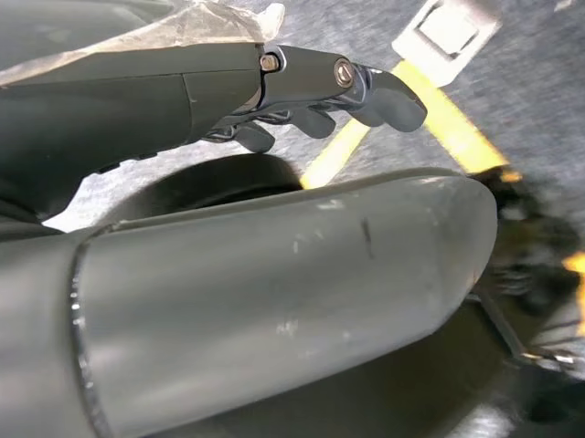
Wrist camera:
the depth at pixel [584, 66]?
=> Roughly 48.5cm
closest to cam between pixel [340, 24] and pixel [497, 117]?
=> Pixel [497, 117]
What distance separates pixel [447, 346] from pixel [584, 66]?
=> Roughly 51.8cm
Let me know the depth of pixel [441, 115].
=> Roughly 59.2cm
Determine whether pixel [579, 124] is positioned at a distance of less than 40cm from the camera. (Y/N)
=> N
